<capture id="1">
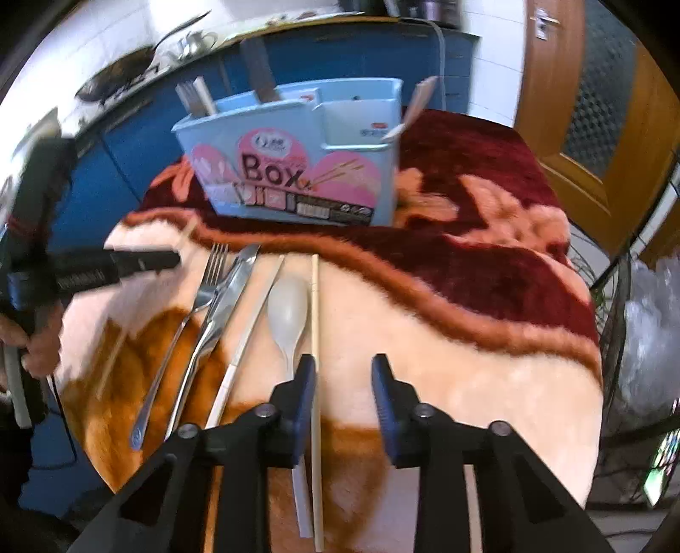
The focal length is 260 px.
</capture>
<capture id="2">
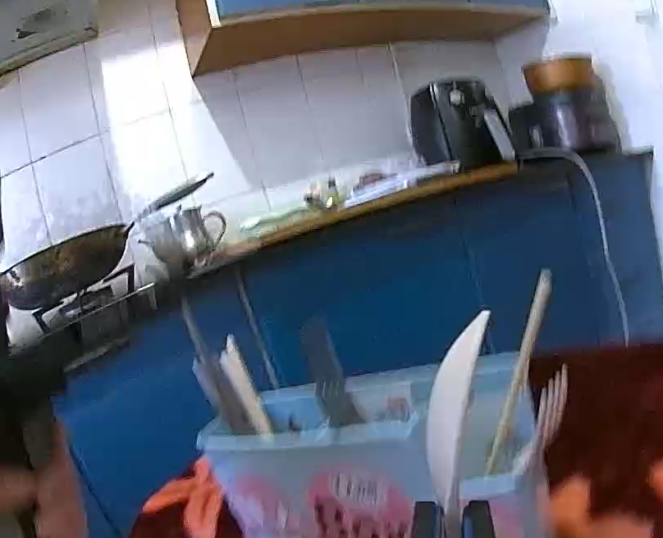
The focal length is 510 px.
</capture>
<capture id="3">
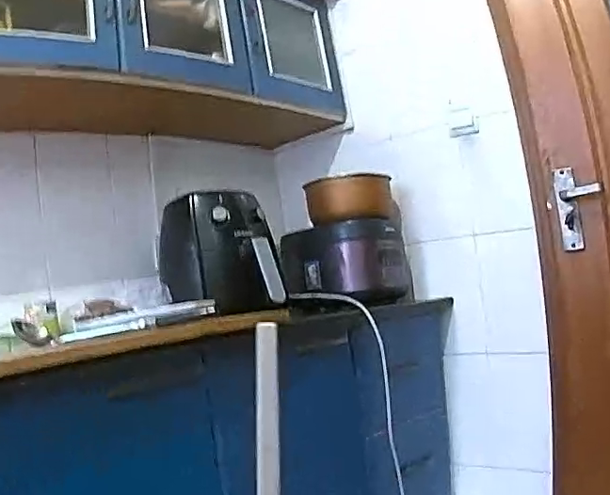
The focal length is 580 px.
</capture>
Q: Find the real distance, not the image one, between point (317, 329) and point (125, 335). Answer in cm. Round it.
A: 42
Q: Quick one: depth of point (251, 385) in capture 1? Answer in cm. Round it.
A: 15
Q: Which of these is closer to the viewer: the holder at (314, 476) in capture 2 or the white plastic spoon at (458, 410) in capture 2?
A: white plastic spoon
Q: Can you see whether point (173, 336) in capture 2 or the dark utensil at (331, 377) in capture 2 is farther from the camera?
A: point (173, 336) in capture 2
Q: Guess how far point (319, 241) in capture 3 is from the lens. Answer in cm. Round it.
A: 139
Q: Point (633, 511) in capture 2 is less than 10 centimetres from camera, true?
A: no
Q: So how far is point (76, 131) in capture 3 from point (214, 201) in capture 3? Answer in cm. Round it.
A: 42
